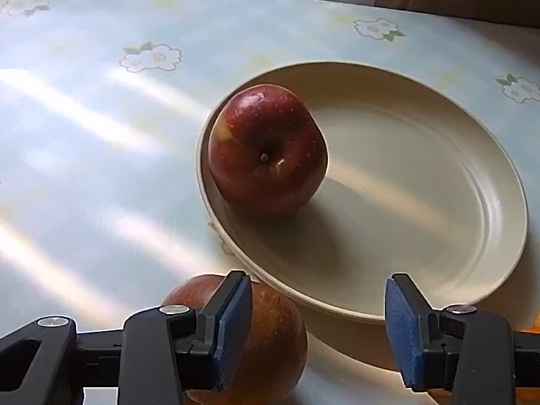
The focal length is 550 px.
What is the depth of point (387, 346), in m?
0.261
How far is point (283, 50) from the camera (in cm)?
41.8
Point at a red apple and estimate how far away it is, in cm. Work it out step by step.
Pixel: (266, 145)
Opposite edges: (232, 98), (299, 209)
Span in pixels = sqrt((299 - 232)**2 + (209 - 98)**2) = 130 px
Actual span ~ 6.4 cm
Distance = focal length * actual span / span in pixels = 550 * 6.4 / 130 = 27.1 cm
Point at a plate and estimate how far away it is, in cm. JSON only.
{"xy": [422, 192], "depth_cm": 33.4}
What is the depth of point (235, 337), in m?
0.114
